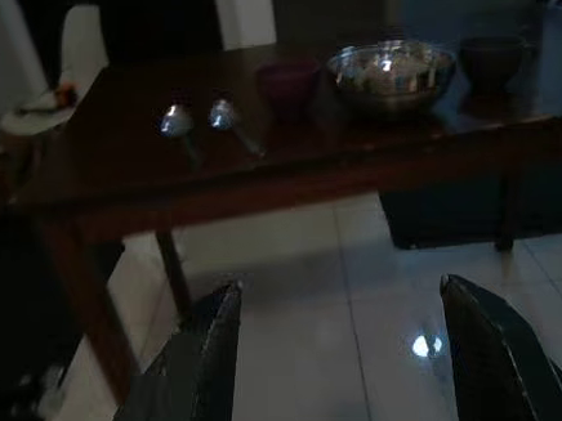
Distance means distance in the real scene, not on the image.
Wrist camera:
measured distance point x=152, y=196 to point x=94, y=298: 17 centimetres
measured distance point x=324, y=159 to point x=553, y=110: 32 centimetres
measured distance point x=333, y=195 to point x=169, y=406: 61 centimetres
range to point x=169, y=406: 7 centimetres
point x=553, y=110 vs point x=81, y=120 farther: point x=81, y=120
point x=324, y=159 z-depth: 66 centimetres
